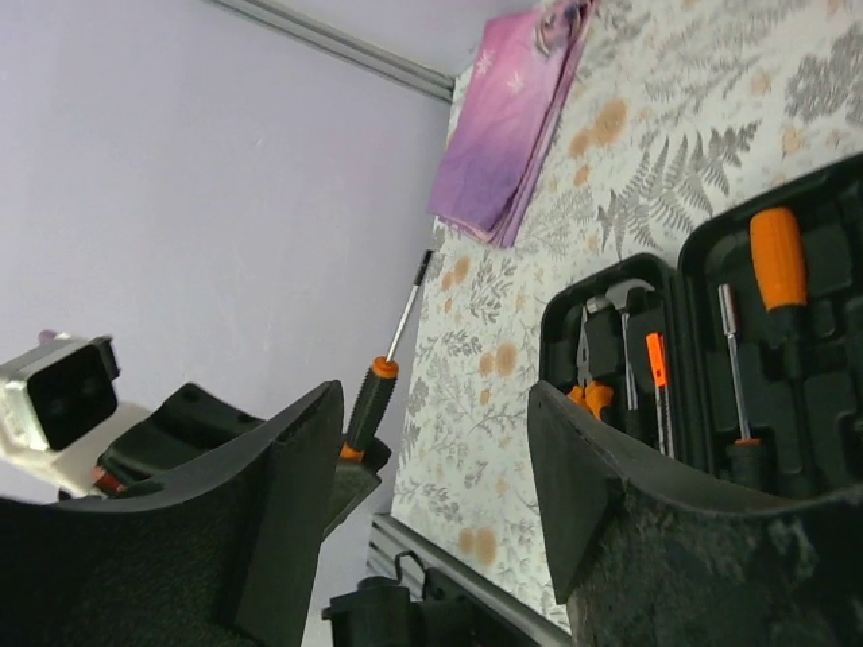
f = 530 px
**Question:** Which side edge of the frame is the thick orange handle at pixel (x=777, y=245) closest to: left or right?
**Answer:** right

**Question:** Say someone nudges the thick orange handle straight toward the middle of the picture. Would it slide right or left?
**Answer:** left

